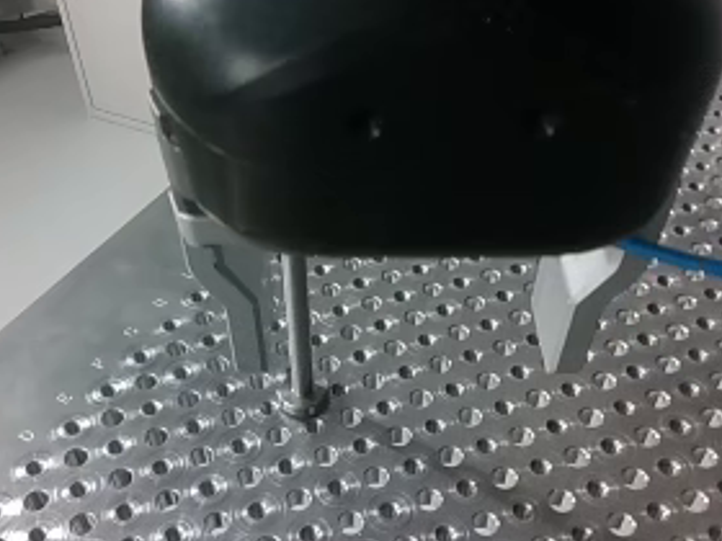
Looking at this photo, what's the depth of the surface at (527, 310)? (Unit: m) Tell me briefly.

0.339 m, roughly.

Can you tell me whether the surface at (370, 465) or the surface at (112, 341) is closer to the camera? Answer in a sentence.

That would be the surface at (370, 465).

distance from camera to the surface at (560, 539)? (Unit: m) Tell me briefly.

Maybe 0.256 m.

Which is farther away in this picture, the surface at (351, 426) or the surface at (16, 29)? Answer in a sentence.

I'd go with the surface at (16, 29).

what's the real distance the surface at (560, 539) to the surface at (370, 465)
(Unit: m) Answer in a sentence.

The distance is about 0.069 m.

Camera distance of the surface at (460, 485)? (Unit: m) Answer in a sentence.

The camera is 0.272 m from the surface at (460, 485).

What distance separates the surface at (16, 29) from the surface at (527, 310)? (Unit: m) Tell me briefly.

Looks like 1.936 m.

